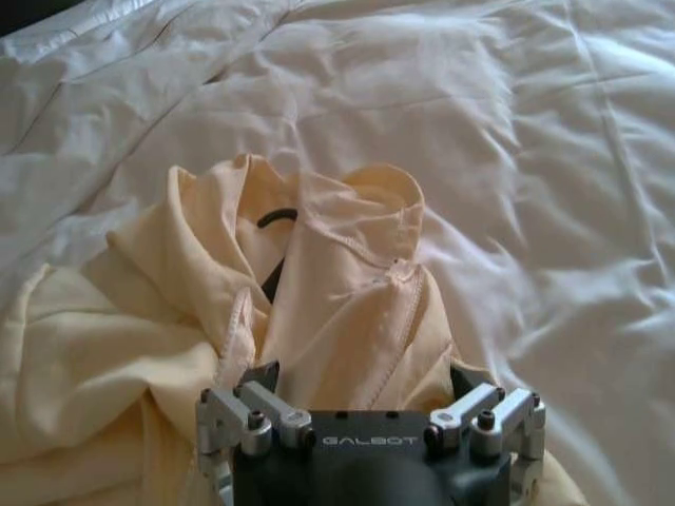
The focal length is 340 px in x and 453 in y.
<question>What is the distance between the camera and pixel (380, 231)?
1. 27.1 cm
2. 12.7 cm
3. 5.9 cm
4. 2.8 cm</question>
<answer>1</answer>
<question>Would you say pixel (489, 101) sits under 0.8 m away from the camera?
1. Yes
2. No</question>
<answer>1</answer>
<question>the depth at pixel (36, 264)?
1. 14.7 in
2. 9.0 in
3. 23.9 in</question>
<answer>1</answer>
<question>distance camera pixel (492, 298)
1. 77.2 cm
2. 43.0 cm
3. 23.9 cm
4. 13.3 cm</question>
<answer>3</answer>
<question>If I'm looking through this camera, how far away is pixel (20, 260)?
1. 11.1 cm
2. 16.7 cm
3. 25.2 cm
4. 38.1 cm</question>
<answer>4</answer>
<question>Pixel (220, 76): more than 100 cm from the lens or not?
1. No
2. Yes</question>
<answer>1</answer>
